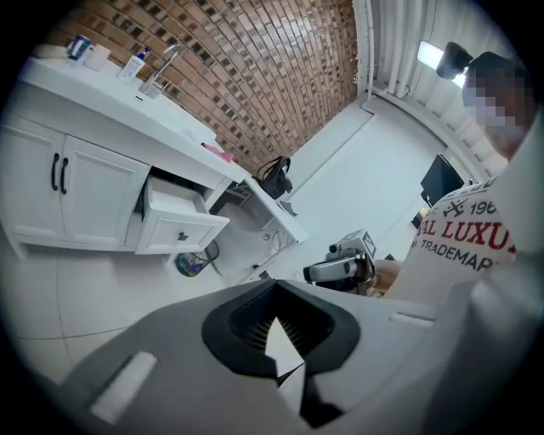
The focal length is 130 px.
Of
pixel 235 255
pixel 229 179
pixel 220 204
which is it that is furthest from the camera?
pixel 220 204

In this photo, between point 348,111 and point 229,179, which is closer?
point 229,179

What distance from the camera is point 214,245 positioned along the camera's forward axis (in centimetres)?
94.9

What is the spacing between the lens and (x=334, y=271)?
7.27 inches

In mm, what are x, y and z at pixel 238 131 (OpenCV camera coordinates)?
(-292, -703, 921)

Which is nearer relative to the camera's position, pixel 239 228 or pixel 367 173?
pixel 239 228

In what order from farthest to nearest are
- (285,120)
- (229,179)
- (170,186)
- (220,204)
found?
(220,204) → (285,120) → (229,179) → (170,186)

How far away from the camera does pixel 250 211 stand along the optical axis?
164.9 centimetres

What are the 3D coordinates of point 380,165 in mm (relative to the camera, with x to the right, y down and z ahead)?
(1207, -585, 1152)

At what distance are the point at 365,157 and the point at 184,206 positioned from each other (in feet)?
5.81

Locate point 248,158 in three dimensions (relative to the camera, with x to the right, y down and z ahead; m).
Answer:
(-0.255, -0.589, 1.216)

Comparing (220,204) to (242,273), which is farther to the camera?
(220,204)

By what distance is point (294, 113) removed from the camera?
107.8 centimetres

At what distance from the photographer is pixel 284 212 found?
1.08 metres

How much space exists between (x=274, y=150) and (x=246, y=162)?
36.1cm

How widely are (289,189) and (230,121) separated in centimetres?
74.2

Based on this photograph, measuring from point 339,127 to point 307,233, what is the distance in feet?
4.75

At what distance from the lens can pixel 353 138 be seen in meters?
1.30

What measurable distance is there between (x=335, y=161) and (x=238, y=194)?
1189 mm

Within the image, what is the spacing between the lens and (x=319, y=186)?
55.10 inches

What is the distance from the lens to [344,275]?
0.19 meters

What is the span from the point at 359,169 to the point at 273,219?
1159mm

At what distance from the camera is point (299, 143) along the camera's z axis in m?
1.48
